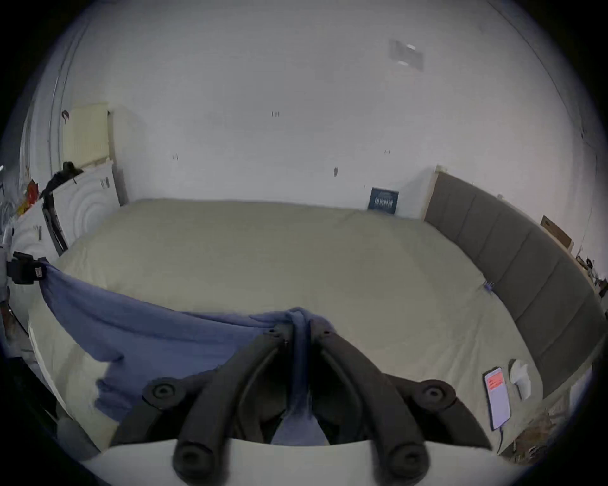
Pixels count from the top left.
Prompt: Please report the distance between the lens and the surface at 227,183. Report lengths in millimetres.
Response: 940 mm or so.

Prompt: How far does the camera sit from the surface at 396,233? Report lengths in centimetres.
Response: That's 72.0 cm.

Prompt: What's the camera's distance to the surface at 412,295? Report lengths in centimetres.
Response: Somewhere near 41.6 cm.

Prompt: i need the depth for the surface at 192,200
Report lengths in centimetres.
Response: Looks like 94.3 cm.

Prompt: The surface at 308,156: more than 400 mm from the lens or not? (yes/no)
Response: Yes.

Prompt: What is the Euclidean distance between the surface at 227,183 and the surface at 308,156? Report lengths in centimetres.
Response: Close to 47.9 cm.

